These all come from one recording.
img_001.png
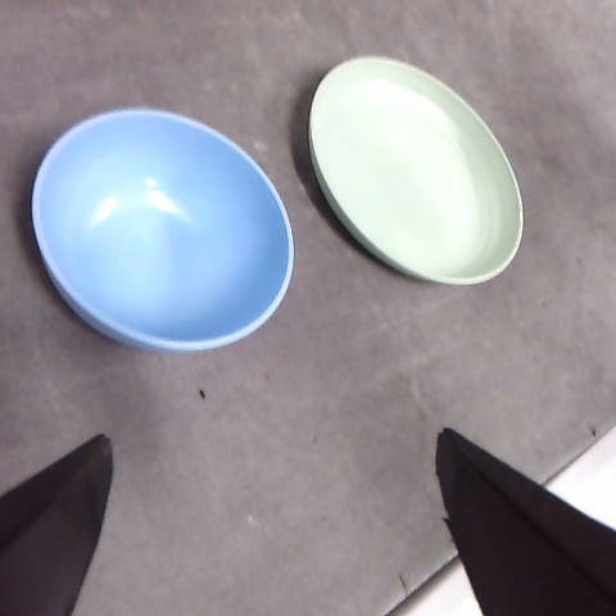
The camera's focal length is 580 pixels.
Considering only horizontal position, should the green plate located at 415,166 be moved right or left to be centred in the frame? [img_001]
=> Left
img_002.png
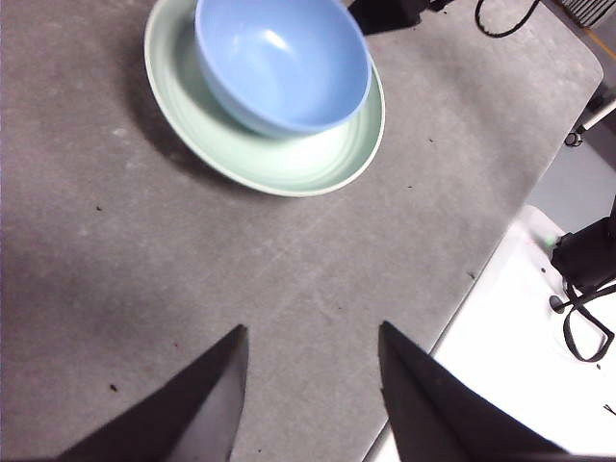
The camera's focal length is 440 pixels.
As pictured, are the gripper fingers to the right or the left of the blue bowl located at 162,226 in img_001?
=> Right
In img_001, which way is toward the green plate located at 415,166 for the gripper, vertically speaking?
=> Up
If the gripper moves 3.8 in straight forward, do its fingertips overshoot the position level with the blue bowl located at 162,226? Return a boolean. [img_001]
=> False
